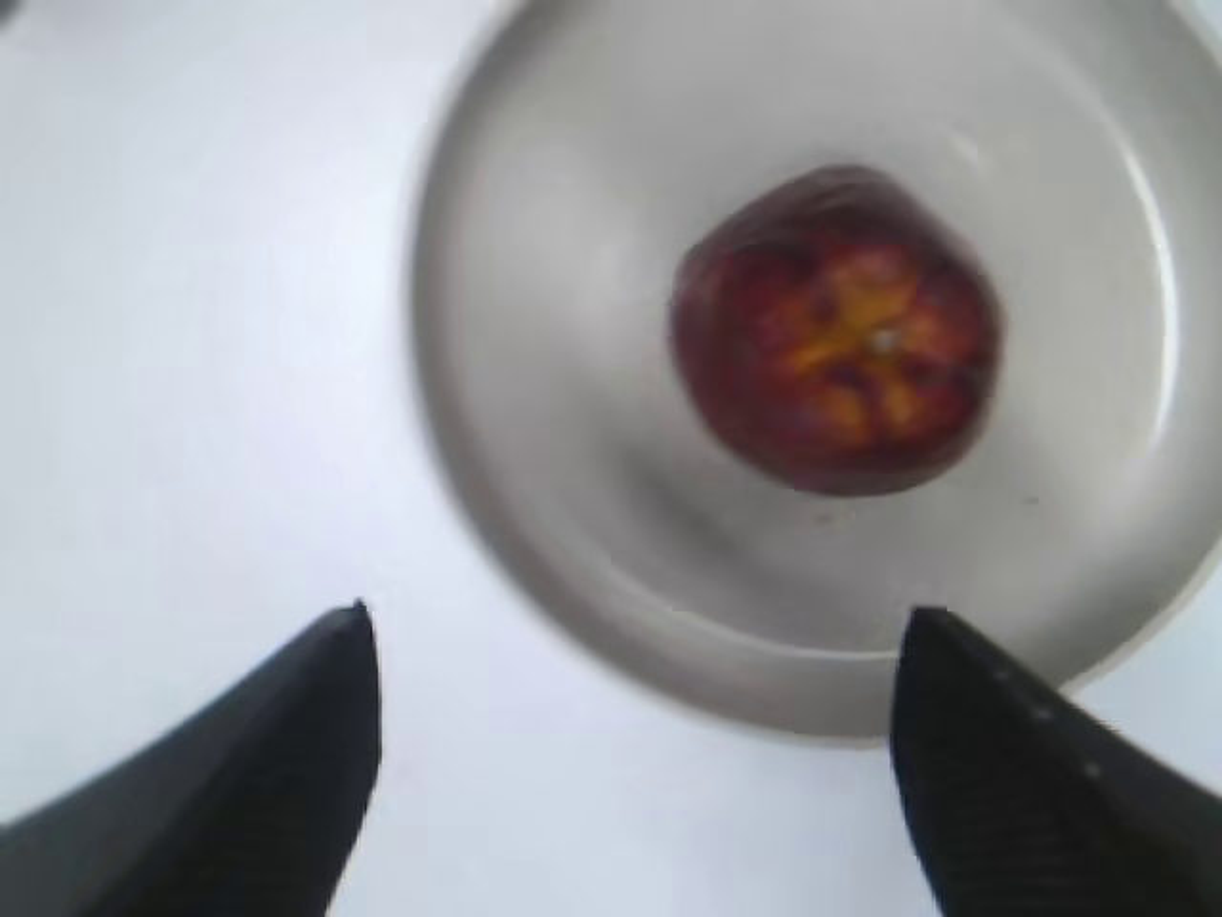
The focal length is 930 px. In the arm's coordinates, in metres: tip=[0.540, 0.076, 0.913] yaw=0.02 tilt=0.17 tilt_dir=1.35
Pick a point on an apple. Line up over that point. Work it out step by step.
Apple: at (837, 325)
Spot straight below the gripper: (605, 452)
Offset right in the image ≈ 0.057 m
Offset up in the image ≈ 0.038 m
Image right, in the arm's axes = (cos(yaw), sin(yaw)) = (cos(0.02), sin(0.02)) = (1.000, 0.020)
Image up, in the arm's axes = (-sin(yaw), cos(yaw)) = (-0.020, 1.000)
Move = offset right × image right + offset up × image up = 0.057 × (1.000, 0.020) + 0.038 × (-0.020, 1.000) = (0.056, 0.039) m
Goal = tip + move = (0.540, 0.076) + (0.056, 0.039) = (0.596, 0.115) m
Distance to move = √(0.056² + 0.039²) = 0.068 m
Lined up before moving (within 0.02 m)? 0.068 ≥ 0.02, so no
